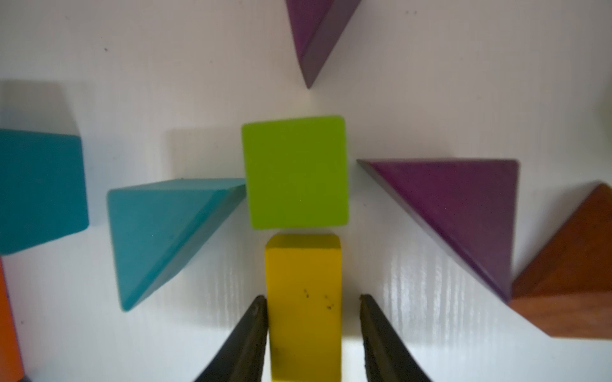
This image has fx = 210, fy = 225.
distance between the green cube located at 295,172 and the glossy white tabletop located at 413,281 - 0.076 m
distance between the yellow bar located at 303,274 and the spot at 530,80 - 0.117 m
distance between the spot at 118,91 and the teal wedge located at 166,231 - 0.070 m
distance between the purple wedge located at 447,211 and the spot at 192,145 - 0.103 m
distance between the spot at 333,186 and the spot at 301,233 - 0.039 m
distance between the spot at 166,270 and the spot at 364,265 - 0.080 m
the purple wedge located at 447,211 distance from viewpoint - 0.066 m
